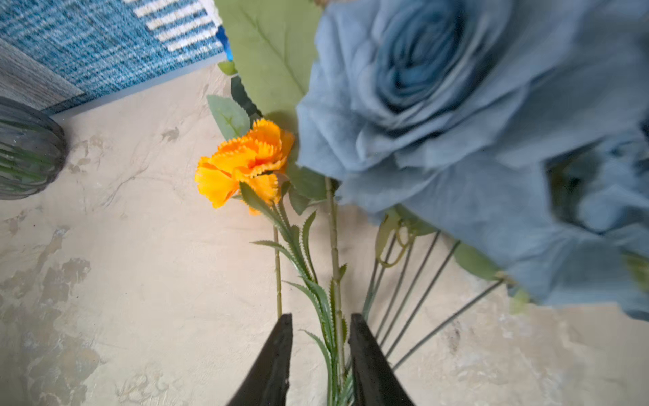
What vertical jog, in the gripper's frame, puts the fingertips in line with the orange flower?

Up 1.9 inches

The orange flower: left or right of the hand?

Left

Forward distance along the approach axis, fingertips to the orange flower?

About 2.6 inches

